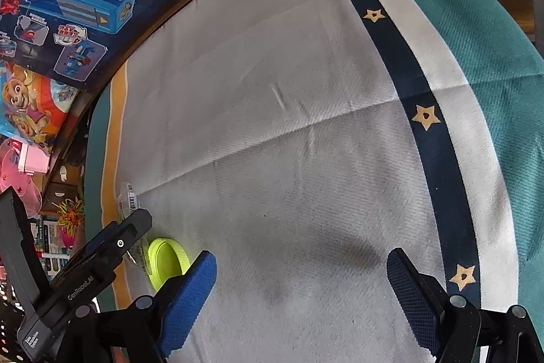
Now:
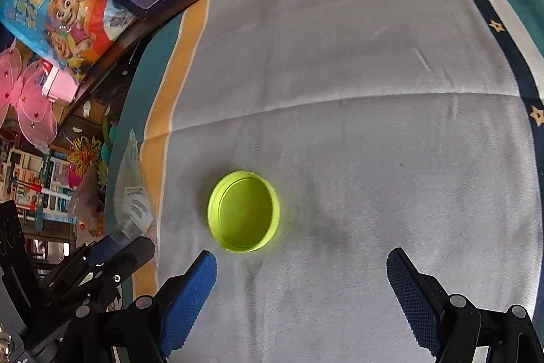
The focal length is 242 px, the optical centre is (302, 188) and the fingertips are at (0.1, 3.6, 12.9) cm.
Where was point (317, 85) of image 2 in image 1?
[197, 150]
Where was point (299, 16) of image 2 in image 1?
[186, 74]
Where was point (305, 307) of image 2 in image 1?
[226, 340]
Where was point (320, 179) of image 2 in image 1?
[210, 237]
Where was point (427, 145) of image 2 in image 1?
[286, 191]
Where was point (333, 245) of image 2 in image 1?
[230, 291]
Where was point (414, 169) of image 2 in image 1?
[277, 218]
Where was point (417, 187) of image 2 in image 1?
[281, 236]
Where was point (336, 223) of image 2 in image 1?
[227, 273]
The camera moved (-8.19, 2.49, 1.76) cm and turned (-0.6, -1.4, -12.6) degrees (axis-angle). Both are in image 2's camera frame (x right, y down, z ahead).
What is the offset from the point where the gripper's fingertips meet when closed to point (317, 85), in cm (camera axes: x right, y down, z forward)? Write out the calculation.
In image 1: (197, 150)
Lens distortion: too large to triangulate
Depth by eye ≈ 16.6 cm
Right of the camera ≈ 1.1 cm
Down from the camera ≈ -7.6 cm
Offset = (right, down, depth) - fingertips = (1.1, -7.6, 16.6) - (0.1, 3.6, 12.9) = (1.0, -11.2, 3.7) cm
Between the fingers? no
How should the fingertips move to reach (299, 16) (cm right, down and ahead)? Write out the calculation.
In image 1: (186, 74)
Lens distortion: too large to triangulate
Depth by eye ≈ 18.8 cm
Right of the camera ≈ -0.3 cm
Down from the camera ≈ -16.4 cm
Offset = (right, down, depth) - fingertips = (-0.3, -16.4, 18.8) - (0.1, 3.6, 12.9) = (-0.4, -20.0, 5.9) cm
Between the fingers? no
